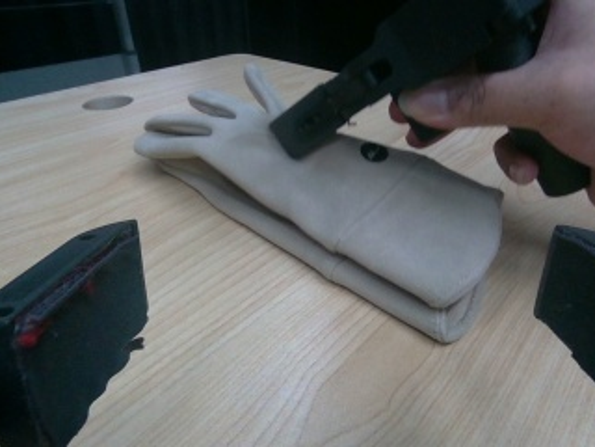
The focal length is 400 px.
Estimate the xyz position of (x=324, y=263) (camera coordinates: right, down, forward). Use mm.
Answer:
(13, 19, 194)

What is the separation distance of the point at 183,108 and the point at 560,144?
0.340 metres

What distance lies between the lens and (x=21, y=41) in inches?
52.39

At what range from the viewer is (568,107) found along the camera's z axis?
0.463 feet

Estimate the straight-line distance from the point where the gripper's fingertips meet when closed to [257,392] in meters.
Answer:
0.067

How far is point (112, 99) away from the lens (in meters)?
0.435

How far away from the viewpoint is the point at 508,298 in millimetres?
181

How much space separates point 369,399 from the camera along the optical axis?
0.140m

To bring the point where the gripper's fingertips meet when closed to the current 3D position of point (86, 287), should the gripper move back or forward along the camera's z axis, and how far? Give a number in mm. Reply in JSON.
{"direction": "back", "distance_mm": 43}

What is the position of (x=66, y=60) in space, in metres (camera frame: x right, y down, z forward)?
(-0.831, -0.585, 1.442)

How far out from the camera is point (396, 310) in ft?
0.558

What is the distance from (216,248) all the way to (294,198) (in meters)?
0.050

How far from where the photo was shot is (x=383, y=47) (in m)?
0.147

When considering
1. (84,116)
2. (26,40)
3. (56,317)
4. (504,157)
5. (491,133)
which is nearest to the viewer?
(56,317)

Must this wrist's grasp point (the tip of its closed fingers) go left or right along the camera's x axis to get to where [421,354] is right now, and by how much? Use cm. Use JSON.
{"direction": "right", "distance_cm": 3.6}

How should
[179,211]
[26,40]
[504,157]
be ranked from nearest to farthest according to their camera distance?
[504,157]
[179,211]
[26,40]

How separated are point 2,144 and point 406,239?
33.8 cm

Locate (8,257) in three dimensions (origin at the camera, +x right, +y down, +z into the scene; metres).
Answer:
(-0.149, 0.018, 0.208)

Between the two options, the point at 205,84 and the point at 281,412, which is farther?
the point at 205,84

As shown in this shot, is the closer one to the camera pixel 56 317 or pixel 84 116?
pixel 56 317

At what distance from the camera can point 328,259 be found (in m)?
0.194

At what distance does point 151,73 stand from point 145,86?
0.199 ft

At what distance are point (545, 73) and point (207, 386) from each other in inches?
6.50

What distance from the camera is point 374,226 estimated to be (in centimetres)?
18.1

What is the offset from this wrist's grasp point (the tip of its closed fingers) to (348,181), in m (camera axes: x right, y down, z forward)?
(0.013, -0.027, 0.086)

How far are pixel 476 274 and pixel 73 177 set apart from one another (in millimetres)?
263

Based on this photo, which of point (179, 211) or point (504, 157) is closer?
point (504, 157)
